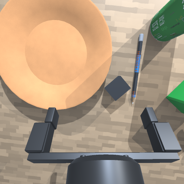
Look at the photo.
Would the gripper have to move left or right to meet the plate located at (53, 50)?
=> Left.
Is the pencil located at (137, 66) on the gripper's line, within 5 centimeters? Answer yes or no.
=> No.
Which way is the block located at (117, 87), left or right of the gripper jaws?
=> Right, I think.
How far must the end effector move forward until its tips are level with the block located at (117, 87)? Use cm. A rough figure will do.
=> 7 centimeters ahead.
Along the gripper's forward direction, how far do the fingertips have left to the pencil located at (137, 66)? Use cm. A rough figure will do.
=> Roughly 10 centimeters ahead of the tips.
